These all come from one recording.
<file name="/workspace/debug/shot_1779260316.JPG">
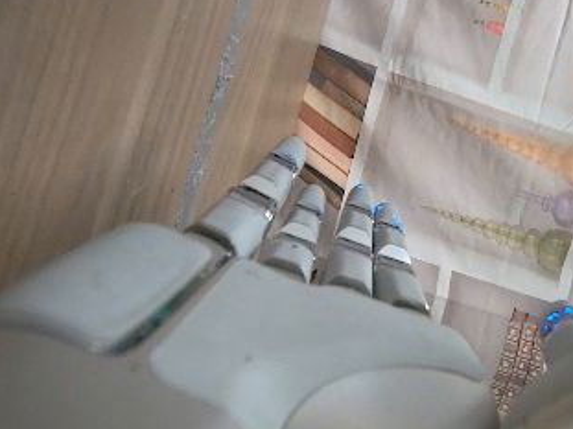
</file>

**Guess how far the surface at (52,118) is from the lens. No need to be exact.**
The surface at (52,118) sits about 7 in away.

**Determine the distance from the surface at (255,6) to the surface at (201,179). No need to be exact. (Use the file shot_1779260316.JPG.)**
I get 5 in.

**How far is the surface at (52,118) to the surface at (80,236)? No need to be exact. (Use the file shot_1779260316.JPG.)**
2 in or so.

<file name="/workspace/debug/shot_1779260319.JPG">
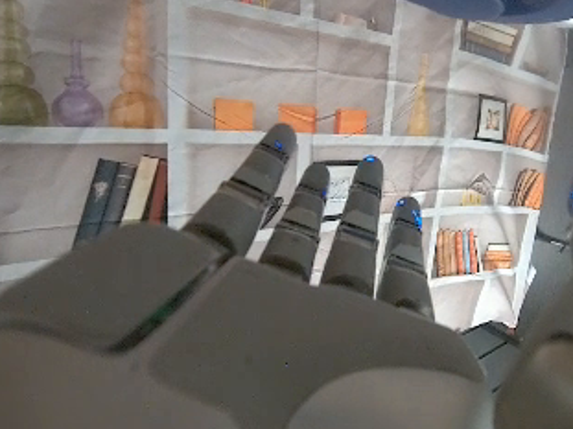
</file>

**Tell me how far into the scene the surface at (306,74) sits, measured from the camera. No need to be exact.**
Roughly 25 in.

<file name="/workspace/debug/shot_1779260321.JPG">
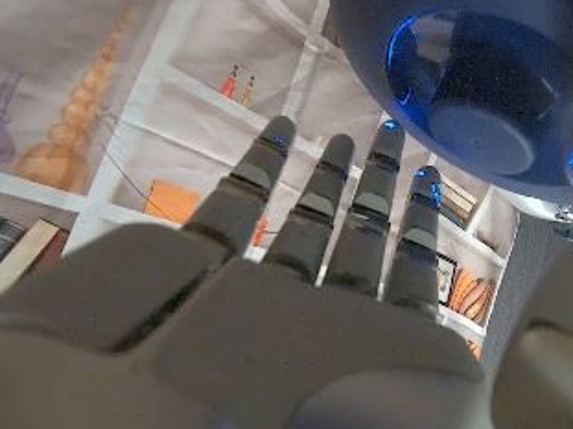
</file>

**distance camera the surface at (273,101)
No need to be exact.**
It's about 23 in away.

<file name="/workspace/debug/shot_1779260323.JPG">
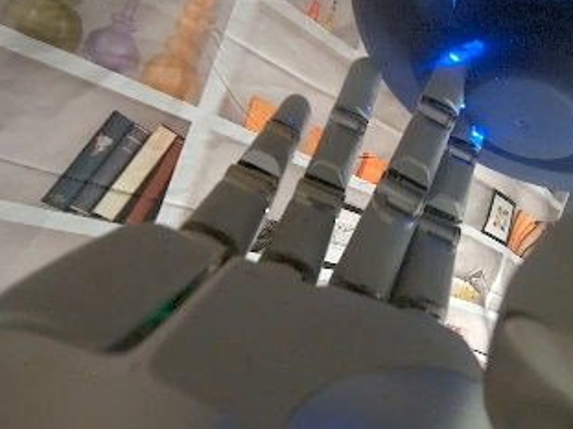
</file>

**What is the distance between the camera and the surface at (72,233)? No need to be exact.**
The depth is 19 in.

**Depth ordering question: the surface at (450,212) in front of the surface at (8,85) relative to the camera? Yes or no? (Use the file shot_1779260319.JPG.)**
no

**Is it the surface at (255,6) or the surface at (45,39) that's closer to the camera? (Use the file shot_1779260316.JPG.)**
the surface at (45,39)

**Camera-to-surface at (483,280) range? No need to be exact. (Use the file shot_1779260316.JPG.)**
20 in from the camera.

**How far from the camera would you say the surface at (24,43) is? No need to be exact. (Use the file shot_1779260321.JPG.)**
Its depth is about 18 in.

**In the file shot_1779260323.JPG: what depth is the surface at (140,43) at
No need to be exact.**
Looks like 18 in.

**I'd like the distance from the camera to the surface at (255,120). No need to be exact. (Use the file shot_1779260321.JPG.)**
Depth: 23 in.

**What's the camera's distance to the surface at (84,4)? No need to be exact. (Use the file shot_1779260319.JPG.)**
I'd say 20 in.

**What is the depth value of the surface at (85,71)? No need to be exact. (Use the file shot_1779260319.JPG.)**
It's roughly 21 in from the lens.

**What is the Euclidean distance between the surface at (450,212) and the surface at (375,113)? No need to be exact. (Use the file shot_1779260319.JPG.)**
That's roughly 11 in.

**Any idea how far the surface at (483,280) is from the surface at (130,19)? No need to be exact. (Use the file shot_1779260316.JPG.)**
19 in or so.

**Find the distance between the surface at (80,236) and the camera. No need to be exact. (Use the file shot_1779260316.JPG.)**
It's about 8 in away.

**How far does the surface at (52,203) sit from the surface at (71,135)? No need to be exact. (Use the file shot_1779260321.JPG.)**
I'd say 3 in.

